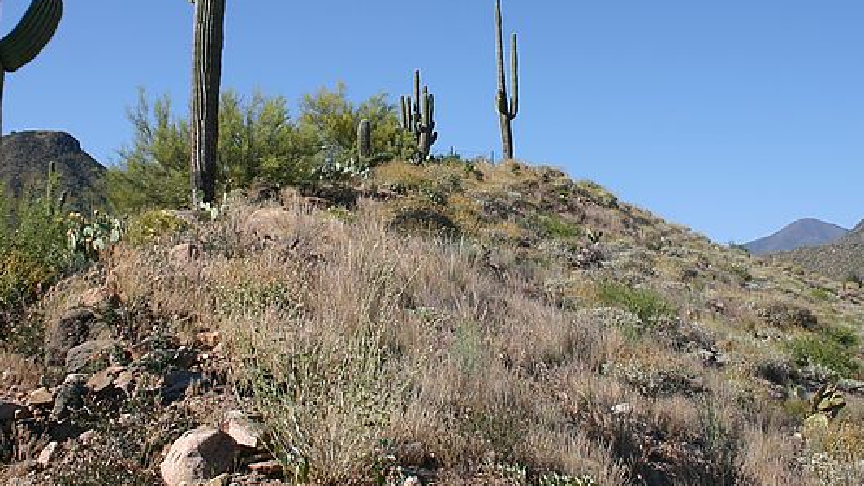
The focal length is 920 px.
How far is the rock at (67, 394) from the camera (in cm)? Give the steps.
Endpoints: (72, 374), (66, 417)
Real size ≈ 30.7 cm
Size in pixels = √((72 - 66)² + (417 - 374)²) = 43 px
Depth = focal length · real size / size in pixels = 920 · 30.7 / 43 = 656.8 cm
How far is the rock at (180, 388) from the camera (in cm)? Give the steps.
Endpoints: (161, 383), (200, 383)
Real size ≈ 27.7 cm
Size in pixels = 200 - 161 = 39 px
Depth = focal length · real size / size in pixels = 920 · 27.7 / 39 = 653.4 cm
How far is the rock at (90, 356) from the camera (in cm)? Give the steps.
Endpoints: (65, 357), (115, 351)
Real size ≈ 38.9 cm
Size in pixels = √((115 - 65)² + (357 - 351)²) = 50 px
Depth = focal length · real size / size in pixels = 920 · 38.9 / 50 = 715.8 cm
